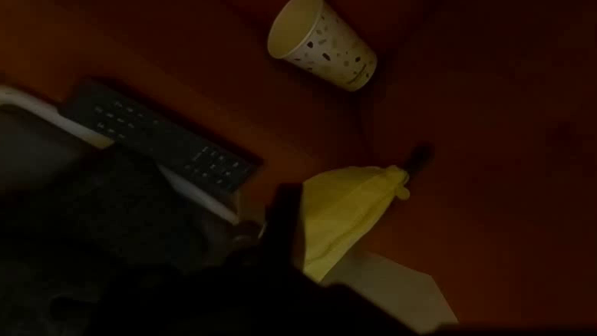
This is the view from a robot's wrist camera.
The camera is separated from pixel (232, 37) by 61.3 centimeters.
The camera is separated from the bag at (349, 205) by 53.4 centimeters.
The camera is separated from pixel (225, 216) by 86.5 centimeters.
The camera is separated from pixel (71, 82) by 46.9 centimeters.
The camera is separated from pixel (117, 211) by 75.4 centimeters.
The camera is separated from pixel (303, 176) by 56.8 centimeters.
